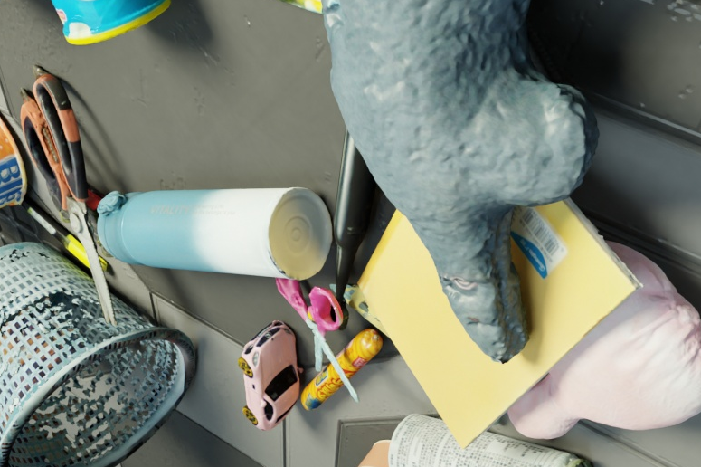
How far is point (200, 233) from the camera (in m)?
0.603
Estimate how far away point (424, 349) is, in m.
0.609
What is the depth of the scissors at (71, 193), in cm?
72.1
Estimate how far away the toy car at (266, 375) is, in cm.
73.6
